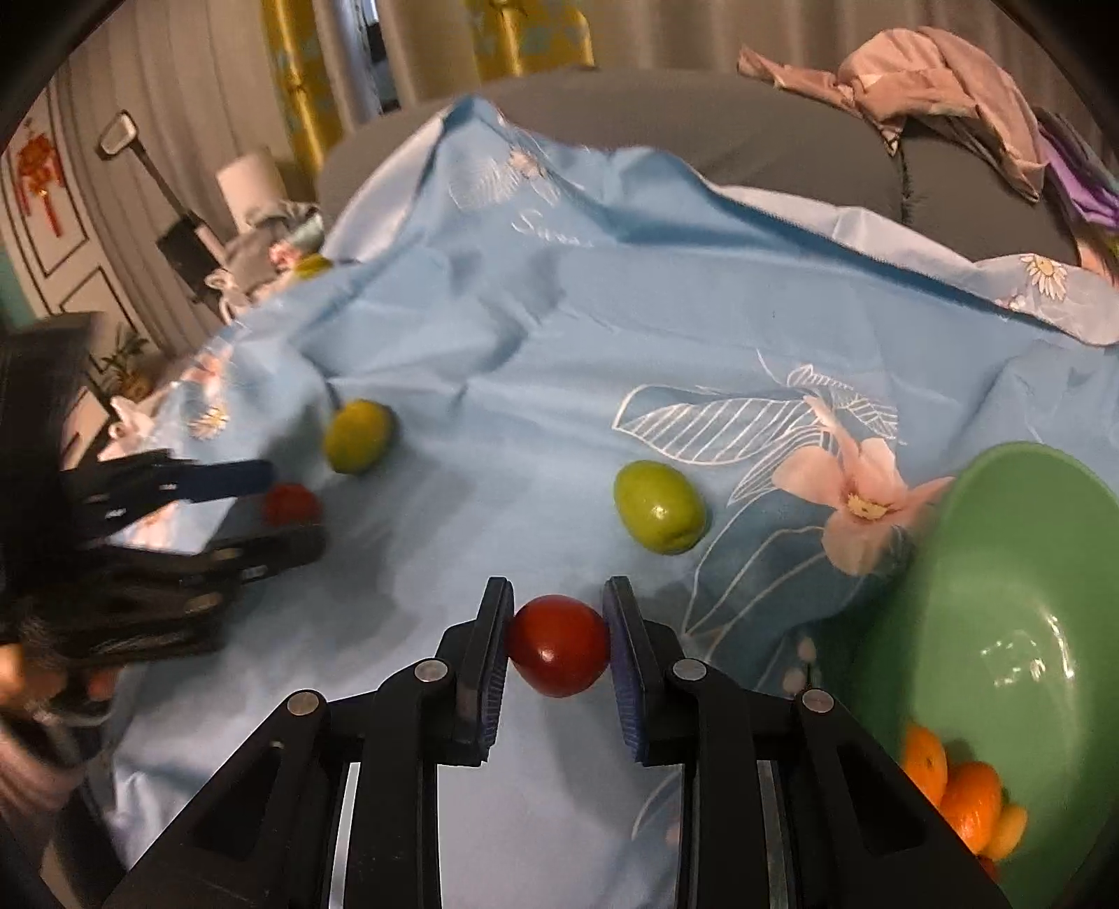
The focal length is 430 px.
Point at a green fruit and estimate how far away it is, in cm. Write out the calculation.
Pixel: (658, 507)
Edges: (622, 467), (694, 546)
Size in the image = √((694 − 622)² + (546 − 467)²) = 107 px
Real size ≈ 4.4 cm
Depth = focal length × real size / size in the image = 430 × 4.4 / 107 = 17.7 cm
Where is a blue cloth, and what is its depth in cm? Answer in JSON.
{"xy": [490, 350], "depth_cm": 25.2}
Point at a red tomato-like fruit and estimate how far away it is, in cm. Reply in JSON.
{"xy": [558, 645], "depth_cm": 10.3}
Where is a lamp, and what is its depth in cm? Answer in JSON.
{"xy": [245, 182], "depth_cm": 65.7}
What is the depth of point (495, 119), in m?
0.334
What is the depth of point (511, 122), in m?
0.340
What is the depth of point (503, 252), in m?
0.389
